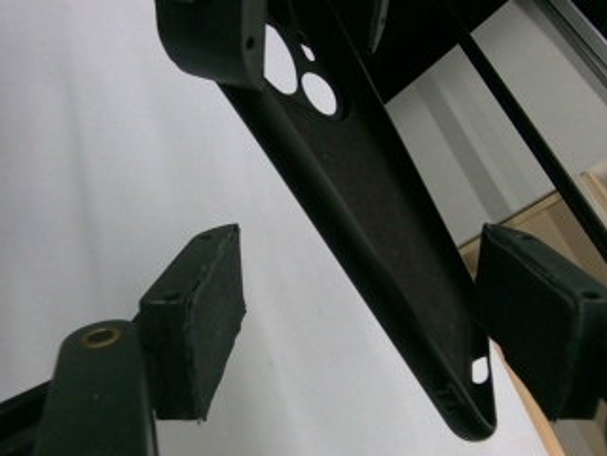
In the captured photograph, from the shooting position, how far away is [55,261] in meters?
0.18

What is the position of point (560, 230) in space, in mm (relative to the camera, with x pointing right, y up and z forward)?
(839, -9, 1293)

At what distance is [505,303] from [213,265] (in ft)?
0.21

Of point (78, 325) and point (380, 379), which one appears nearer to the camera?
point (78, 325)

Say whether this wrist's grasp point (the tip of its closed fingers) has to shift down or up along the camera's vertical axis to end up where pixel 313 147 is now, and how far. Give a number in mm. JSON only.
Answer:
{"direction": "up", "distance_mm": 33}

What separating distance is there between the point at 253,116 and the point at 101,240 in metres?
0.14

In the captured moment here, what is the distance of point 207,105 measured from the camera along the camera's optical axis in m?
0.32

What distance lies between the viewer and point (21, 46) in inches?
9.22

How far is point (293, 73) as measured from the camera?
45.5cm

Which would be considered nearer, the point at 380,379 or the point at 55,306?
the point at 55,306

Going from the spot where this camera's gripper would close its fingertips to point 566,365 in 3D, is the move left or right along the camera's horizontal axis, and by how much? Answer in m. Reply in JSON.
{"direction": "right", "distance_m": 0.032}

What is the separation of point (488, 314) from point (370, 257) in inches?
1.25

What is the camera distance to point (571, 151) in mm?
1252

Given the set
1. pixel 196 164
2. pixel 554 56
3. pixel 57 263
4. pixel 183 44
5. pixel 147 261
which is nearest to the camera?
pixel 183 44

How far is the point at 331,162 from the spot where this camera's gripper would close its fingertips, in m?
0.03

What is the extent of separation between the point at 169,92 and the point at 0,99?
0.11 m

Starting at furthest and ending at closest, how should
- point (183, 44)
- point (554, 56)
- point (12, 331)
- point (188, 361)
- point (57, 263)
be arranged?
point (554, 56)
point (57, 263)
point (12, 331)
point (183, 44)
point (188, 361)

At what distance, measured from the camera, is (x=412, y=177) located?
0.16m

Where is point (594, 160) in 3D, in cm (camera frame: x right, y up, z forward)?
(89.5, 20.7, 121.1)

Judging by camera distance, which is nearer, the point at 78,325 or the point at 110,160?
the point at 78,325

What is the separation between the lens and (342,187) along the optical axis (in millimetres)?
125

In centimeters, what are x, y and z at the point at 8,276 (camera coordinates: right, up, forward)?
(-11.8, -1.9, 17.0)

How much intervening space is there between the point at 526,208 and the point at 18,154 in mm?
1461

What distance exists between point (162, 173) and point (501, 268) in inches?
8.36

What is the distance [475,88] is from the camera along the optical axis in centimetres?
150.3

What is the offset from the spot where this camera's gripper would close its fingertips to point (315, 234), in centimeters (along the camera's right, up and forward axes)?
(-0.5, 0.3, 21.2)

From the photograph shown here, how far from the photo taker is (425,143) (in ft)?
5.33
